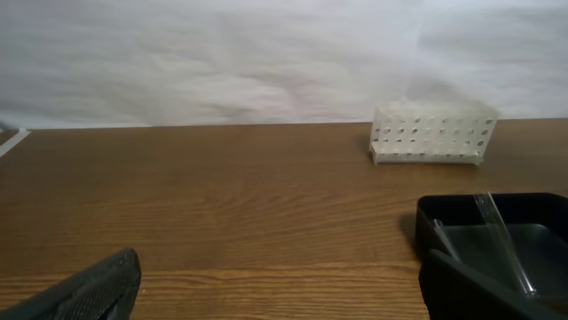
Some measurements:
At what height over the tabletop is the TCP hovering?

17.5 cm.

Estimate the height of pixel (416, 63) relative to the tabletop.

12.6 cm.

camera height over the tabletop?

25.5 cm.

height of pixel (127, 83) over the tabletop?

9.7 cm.

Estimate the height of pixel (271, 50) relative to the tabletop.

15.6 cm.

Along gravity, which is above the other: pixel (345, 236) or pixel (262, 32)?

Pixel (262, 32).

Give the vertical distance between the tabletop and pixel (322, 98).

5.5 cm.

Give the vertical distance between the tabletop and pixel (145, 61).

14.0 cm.

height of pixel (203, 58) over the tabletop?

14.2 cm.

